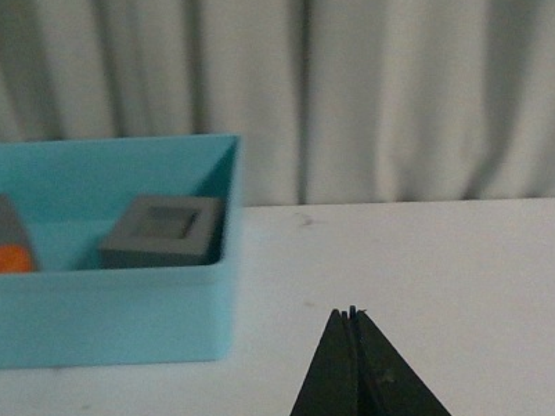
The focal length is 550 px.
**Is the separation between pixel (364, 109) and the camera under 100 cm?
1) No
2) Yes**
2)

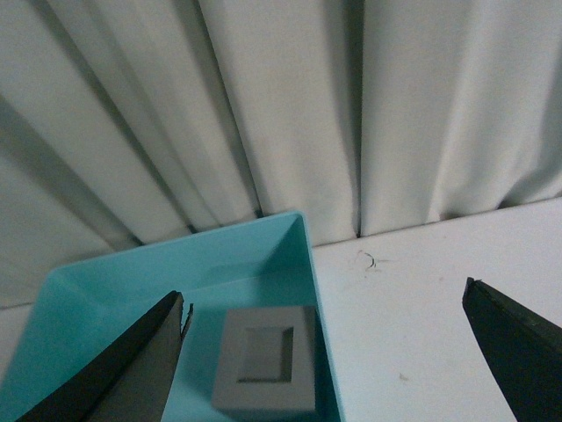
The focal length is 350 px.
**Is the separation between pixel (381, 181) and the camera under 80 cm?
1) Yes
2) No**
1)

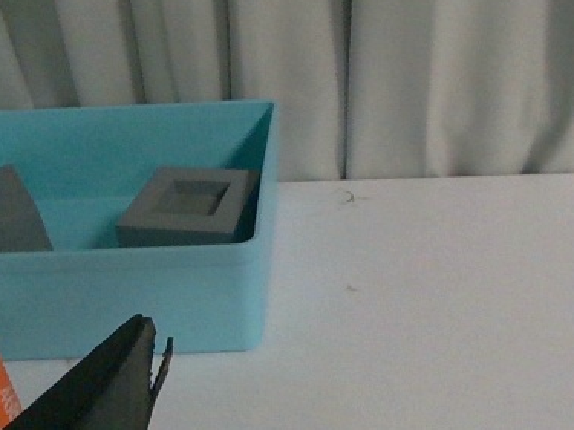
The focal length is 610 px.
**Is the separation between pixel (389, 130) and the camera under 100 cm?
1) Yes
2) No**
1)

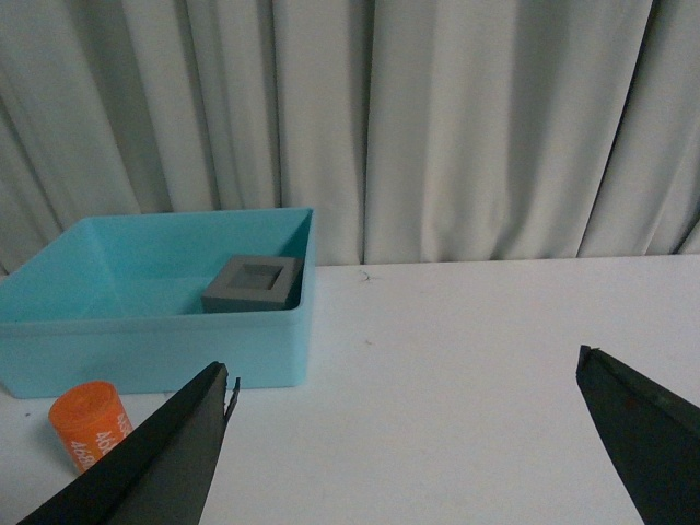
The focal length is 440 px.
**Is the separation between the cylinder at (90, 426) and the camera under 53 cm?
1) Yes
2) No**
1)

